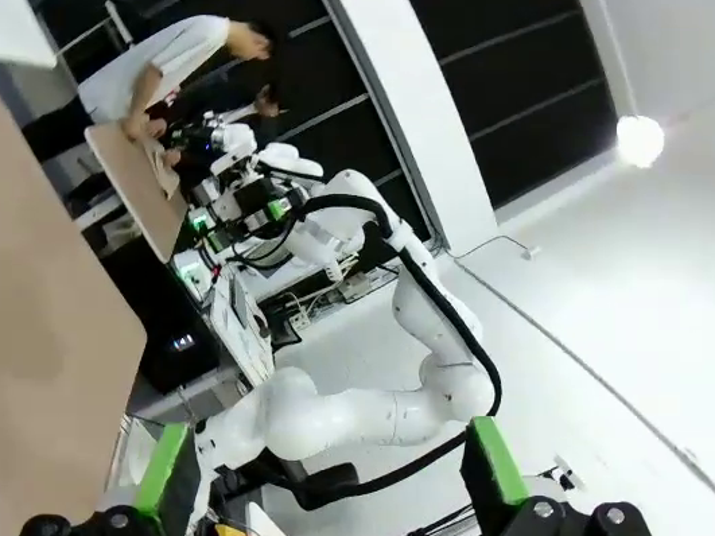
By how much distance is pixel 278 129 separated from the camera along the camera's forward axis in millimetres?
4800

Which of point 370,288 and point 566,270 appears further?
point 370,288

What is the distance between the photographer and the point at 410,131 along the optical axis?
15.612 ft

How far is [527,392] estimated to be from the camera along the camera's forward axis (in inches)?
124.08

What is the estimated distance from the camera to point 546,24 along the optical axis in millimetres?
4772

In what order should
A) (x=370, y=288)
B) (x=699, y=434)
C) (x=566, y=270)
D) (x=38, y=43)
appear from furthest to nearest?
(x=370, y=288) → (x=566, y=270) → (x=699, y=434) → (x=38, y=43)

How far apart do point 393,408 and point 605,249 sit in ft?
13.024

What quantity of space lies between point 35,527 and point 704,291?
412.7 cm

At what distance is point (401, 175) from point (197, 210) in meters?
3.006

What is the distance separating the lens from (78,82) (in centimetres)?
411.6

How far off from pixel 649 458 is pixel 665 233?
2438mm

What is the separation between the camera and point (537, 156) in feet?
17.424

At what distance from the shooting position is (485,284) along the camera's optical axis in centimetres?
447.7

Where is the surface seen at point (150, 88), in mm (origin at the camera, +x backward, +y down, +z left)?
(-1868, -784, 878)

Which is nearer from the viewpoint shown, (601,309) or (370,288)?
(601,309)

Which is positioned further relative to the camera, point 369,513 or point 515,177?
point 515,177

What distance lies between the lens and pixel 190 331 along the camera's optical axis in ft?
8.661

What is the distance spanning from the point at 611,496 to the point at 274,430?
2.326m

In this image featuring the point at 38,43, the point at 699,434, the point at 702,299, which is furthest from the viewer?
the point at 702,299

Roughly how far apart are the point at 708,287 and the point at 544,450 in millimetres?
1946

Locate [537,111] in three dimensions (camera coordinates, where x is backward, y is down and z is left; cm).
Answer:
(-511.6, -179.7, -205.9)

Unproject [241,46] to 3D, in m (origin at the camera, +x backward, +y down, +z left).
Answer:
(-2.099, -1.052, 0.533)

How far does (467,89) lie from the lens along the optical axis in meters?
4.861
